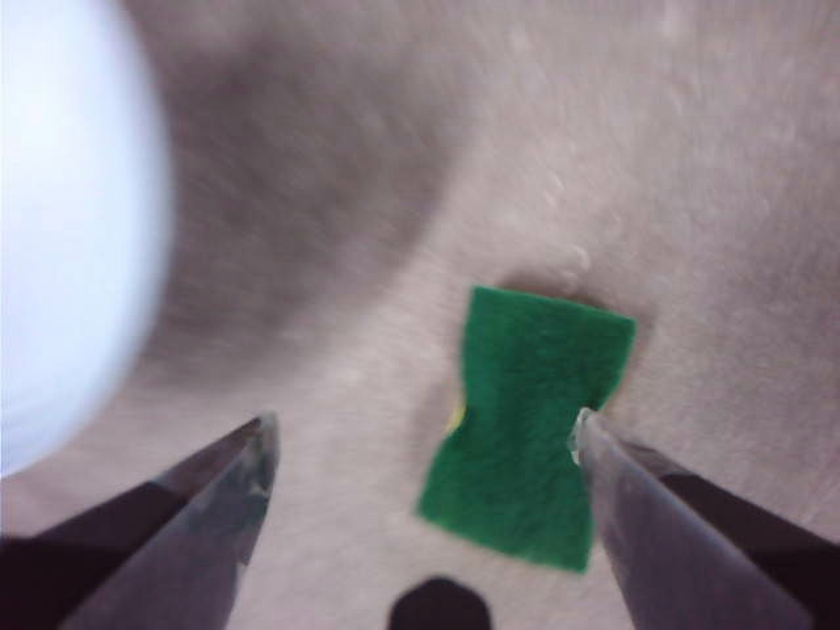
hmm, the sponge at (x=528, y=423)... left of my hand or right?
right
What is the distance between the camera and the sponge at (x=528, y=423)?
23.3 centimeters
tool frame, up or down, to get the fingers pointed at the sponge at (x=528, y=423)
down
